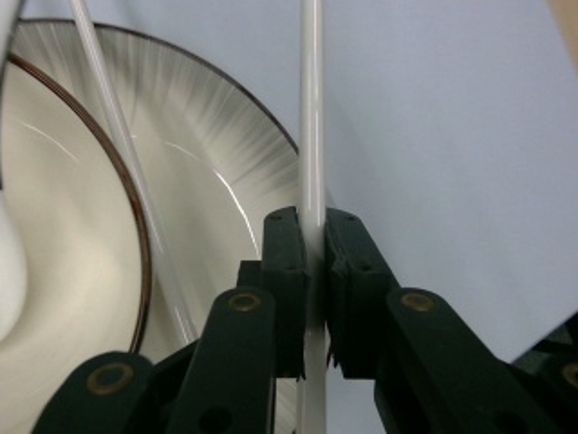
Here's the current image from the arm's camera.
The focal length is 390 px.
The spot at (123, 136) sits 143 millimeters from the camera.
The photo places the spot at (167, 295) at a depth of 153 millimeters.
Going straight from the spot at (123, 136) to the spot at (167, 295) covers 63 millimeters.
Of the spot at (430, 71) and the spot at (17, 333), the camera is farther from the spot at (430, 71).
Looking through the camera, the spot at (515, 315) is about 203 millimeters away.
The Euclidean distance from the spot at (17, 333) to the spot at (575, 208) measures 262 millimeters.
